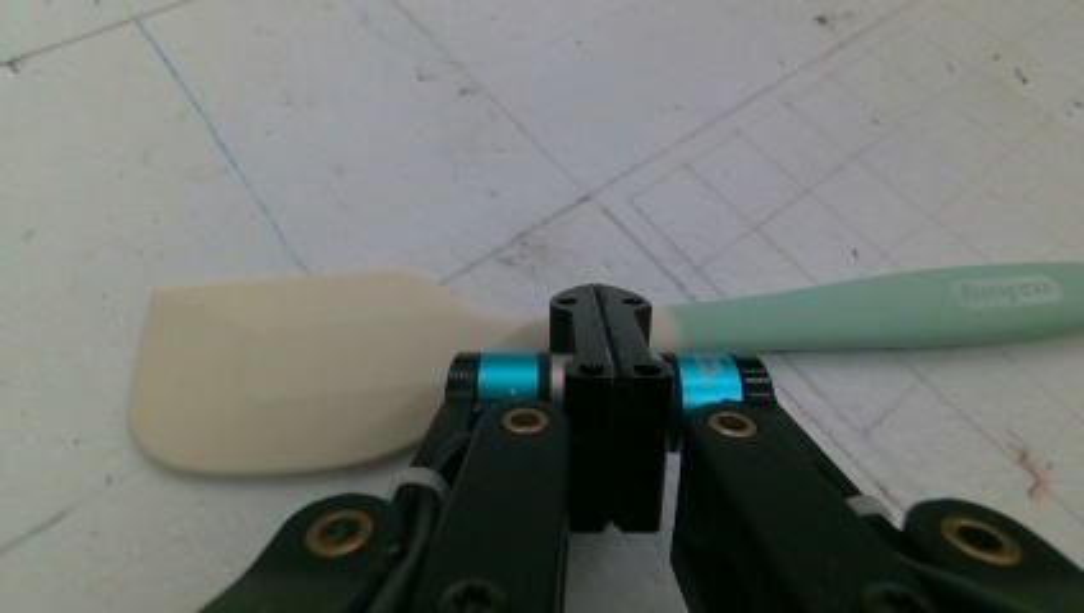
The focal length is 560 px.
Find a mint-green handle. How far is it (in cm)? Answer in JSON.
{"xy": [972, 305], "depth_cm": 11.6}
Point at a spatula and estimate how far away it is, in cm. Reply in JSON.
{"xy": [287, 381], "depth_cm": 10.9}
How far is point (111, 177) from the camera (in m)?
0.131
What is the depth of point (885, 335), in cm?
11.6
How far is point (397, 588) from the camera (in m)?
0.051
